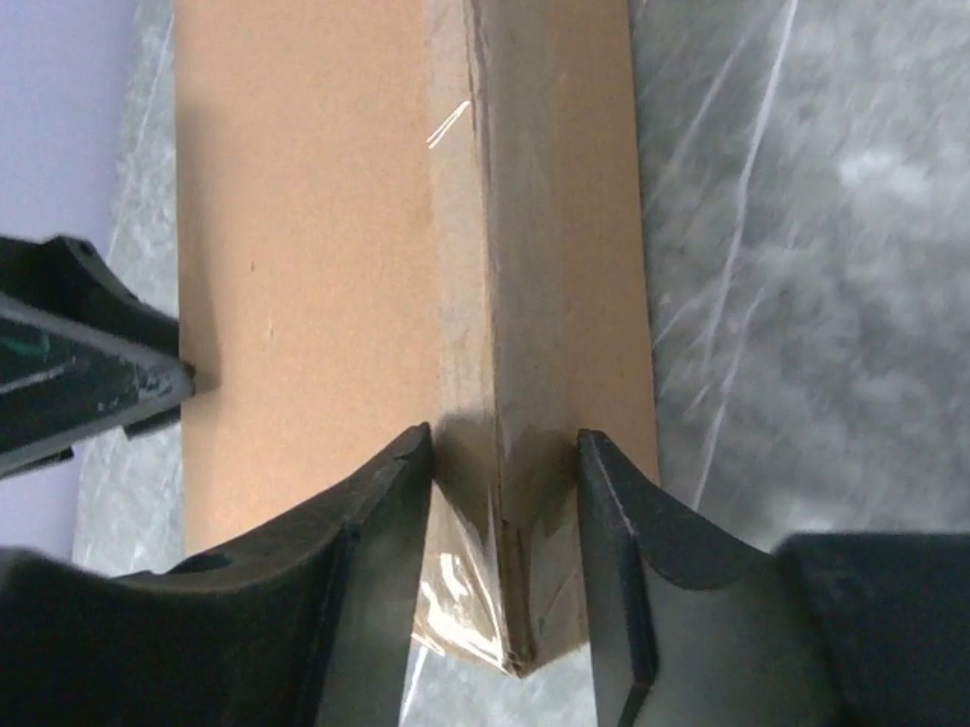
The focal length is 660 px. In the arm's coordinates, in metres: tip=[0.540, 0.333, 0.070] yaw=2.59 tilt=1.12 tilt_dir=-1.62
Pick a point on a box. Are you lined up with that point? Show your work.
Box: at (334, 227)
Where the gripper would land, going straight down: (507, 443)
Gap right in the picture ≈ -0.063 m
Gap up in the picture ≈ 0.058 m
Picture right, in the arm's axes = (cos(yaw), sin(yaw)) = (cos(2.59), sin(2.59)) = (-0.852, 0.524)
Picture up, in the arm's axes = (-sin(yaw), cos(yaw)) = (-0.524, -0.852)
Move = gap right · picture right + gap up · picture up = -0.063 · (-0.852, 0.524) + 0.058 · (-0.524, -0.852) = (0.023, -0.082) m
Goal = tip + move = (0.540, 0.333) + (0.023, -0.082) = (0.563, 0.251) m
Distance to move = √(0.023² + (-0.082)²) = 0.085 m
Lined up (within 0.02 m)? 0.085 ≥ 0.02, so no
